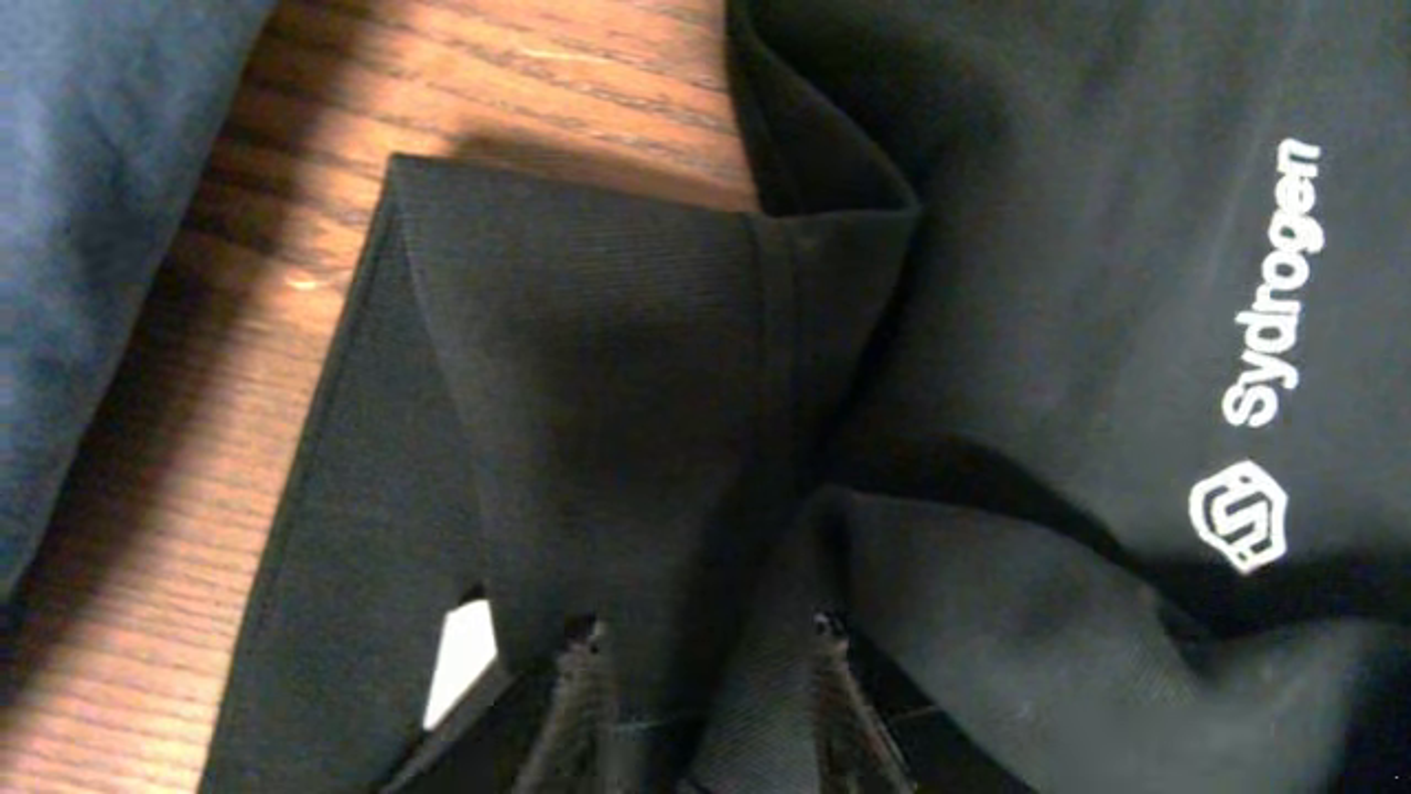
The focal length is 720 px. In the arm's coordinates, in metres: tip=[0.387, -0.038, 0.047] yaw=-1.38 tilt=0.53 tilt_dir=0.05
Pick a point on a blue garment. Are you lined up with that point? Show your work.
Blue garment: at (89, 221)
Going straight down, the gripper lands at: (686, 582)
Offset right in the image ≈ -0.090 m
Offset up in the image ≈ 0.060 m
Image right, in the arm's axes = (cos(yaw), sin(yaw)) = (cos(-1.38), sin(-1.38)) = (0.190, -0.982)
Image up, in the arm's axes = (-sin(yaw), cos(yaw)) = (0.982, 0.190)
Move = offset right · image right + offset up · image up = -0.090 · (0.190, -0.982) + 0.060 · (0.982, 0.190) = (0.042, 0.100) m
New position = tip + move = (0.387, -0.038) + (0.042, 0.100) = (0.429, 0.062) m
Length of the move = √(0.042² + 0.100²) = 0.108 m
Lined up (within 0.02 m)? 0.108 ≥ 0.02, so no
